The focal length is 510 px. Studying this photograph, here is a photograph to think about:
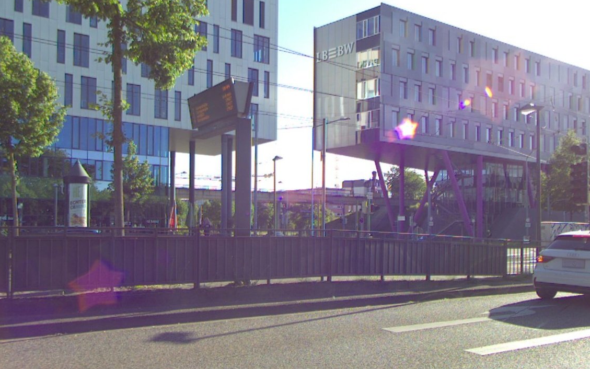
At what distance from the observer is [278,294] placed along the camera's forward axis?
8.80 m

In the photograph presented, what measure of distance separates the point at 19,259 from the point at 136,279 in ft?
5.56

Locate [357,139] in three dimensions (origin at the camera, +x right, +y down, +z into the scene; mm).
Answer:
(7607, -5402, 66776)

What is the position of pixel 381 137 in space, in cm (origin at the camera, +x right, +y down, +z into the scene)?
(1022, -545, 6499)

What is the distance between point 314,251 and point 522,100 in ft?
28.1

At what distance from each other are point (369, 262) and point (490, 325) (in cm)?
333

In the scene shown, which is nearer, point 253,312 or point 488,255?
point 253,312

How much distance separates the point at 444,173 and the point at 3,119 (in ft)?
239

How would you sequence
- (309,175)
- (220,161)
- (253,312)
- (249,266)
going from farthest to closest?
1. (220,161)
2. (309,175)
3. (249,266)
4. (253,312)

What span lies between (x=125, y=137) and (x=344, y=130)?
2399 inches

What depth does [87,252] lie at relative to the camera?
7.10 metres

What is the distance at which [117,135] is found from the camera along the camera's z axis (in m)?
8.01

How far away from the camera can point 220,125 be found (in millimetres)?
9643

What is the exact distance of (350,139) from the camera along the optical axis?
221 feet

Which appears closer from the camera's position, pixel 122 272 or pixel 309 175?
pixel 122 272

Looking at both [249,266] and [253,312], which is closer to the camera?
[253,312]

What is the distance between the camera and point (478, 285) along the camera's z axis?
11548 mm

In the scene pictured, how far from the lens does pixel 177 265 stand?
26.3 feet

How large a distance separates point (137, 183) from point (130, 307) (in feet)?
93.8

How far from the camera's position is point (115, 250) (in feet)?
24.3

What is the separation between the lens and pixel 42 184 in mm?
40059

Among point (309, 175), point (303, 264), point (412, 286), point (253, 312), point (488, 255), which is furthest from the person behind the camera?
point (309, 175)

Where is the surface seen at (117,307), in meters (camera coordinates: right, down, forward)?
(-2.54, 1.69, 7.01)
